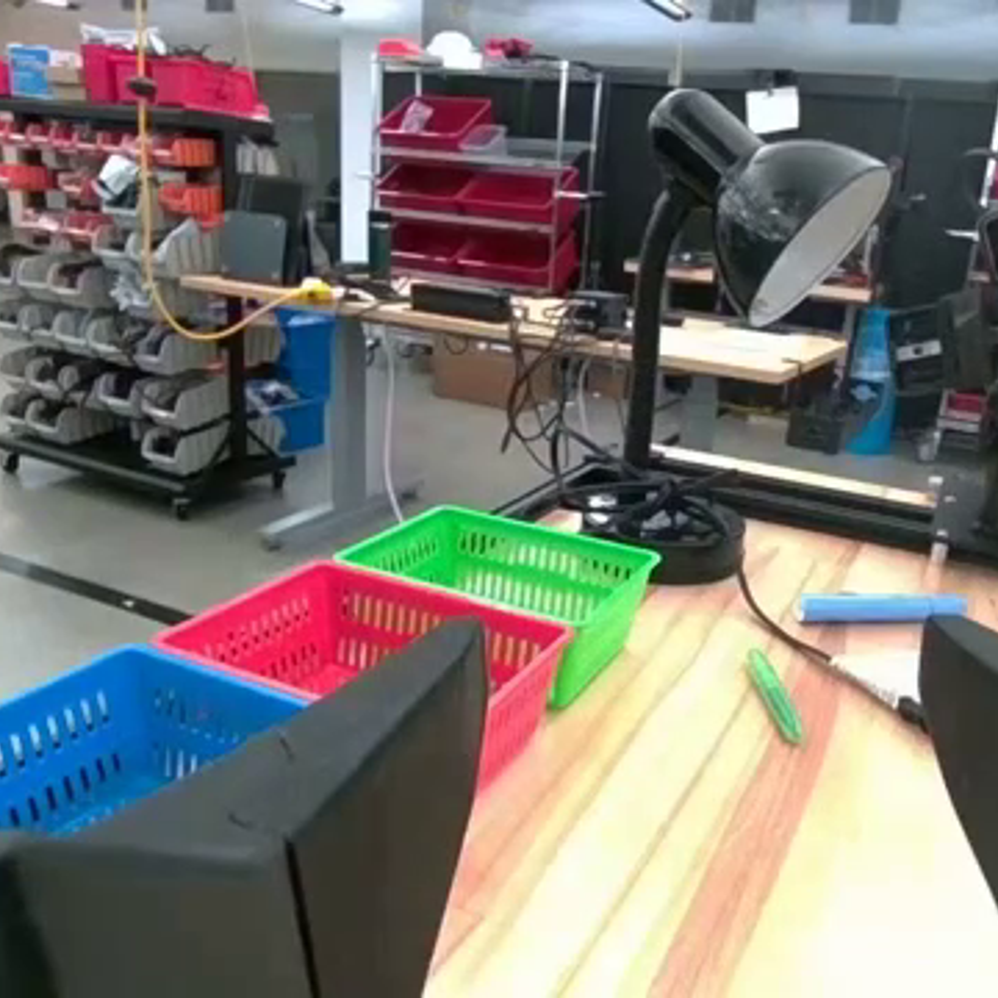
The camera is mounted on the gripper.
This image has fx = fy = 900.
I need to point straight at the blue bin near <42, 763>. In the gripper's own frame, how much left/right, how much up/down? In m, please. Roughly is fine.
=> Left by 0.23 meters, then down by 0.15 meters.
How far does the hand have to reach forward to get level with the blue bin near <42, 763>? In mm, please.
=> Approx. 187 millimeters.
